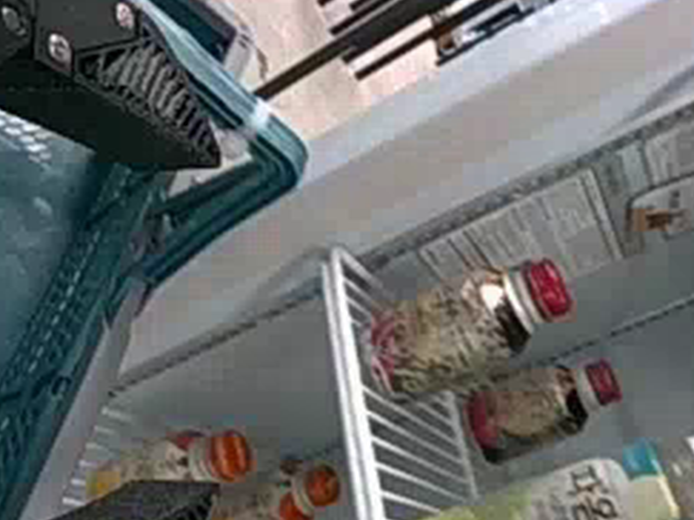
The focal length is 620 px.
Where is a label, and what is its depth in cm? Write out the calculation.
Position in the image: (578, 507)
Edge pixels: (526, 510), (626, 510)
Size in pixels = 626 - 526 = 100 px
Physical size ≈ 4.8 cm
Depth = focal length · physical size / size in pixels = 620 · 4.8 / 100 = 29.8 cm
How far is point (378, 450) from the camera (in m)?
0.419
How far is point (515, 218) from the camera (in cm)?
45.8
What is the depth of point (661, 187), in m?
0.463
